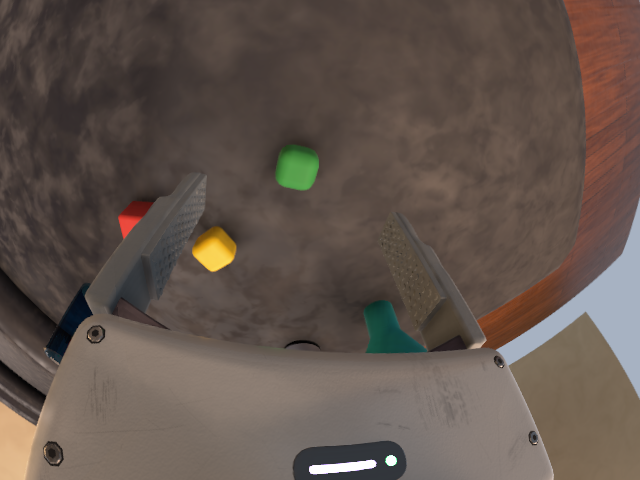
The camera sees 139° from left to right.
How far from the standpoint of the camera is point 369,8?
15.0 centimetres

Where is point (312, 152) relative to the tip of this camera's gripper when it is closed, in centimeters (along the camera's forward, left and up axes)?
(5.8, -0.6, 5.3)

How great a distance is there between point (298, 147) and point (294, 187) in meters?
0.033

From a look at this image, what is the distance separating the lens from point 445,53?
172 millimetres

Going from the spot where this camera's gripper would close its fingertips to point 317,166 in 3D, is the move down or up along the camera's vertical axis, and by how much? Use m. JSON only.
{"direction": "up", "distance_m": 0.041}

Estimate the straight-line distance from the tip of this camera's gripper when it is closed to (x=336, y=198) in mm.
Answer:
111

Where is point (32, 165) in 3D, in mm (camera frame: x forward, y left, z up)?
(173, 354, 92)

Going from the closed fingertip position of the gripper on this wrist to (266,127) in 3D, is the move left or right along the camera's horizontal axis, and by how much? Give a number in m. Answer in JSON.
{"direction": "left", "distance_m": 0.033}

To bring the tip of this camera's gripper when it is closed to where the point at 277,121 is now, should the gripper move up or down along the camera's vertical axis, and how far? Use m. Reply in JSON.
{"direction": "up", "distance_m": 0.082}

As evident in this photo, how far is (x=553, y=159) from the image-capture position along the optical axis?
235mm

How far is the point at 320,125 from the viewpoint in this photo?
208 mm

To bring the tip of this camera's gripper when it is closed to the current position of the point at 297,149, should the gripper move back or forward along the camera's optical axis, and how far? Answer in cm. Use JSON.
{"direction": "forward", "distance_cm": 5.1}

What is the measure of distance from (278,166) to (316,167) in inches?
1.17

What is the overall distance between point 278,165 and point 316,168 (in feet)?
0.098

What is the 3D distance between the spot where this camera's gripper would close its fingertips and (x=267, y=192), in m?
0.106

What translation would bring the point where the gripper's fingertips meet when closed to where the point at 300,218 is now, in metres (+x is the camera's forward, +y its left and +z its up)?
(0.115, 0.007, 0.004)

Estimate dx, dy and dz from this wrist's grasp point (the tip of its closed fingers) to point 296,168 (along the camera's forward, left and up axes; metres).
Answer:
(0.051, 0.006, 0.038)

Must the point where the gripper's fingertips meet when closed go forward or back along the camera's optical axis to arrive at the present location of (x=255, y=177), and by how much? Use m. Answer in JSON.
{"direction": "forward", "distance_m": 0.085}

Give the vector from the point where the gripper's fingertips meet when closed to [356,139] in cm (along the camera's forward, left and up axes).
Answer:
(7.3, -4.4, 7.1)

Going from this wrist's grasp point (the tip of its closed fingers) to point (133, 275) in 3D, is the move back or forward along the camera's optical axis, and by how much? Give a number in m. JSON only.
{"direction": "back", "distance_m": 0.079}
